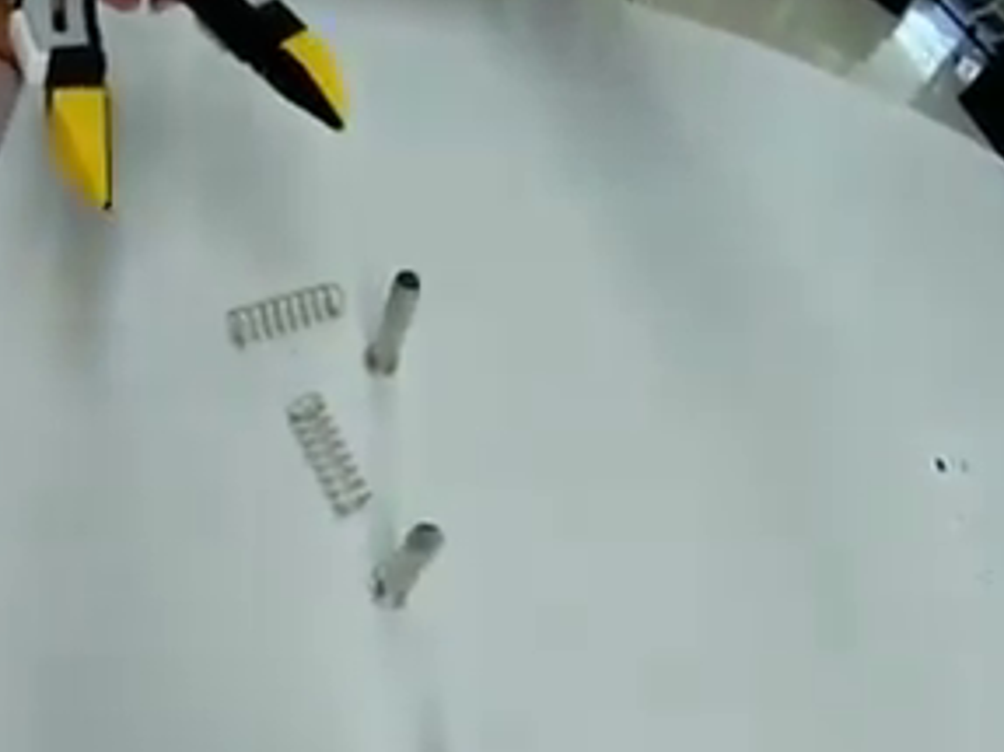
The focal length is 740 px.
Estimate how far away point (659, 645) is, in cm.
30.4
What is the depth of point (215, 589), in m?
0.273
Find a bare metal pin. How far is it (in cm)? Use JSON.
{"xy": [383, 355], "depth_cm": 32.2}
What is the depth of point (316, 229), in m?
0.362
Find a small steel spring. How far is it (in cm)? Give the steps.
Location: (313, 424)
Opposite edges: (301, 401), (356, 511)
Apparent span = sqrt((356 - 301)^2 + (511 - 401)^2) = 123 px
Real span ≈ 5.4 cm
Distance from the camera = focal length * real span / apparent span = 740 * 5.4 / 123 = 32.5 cm
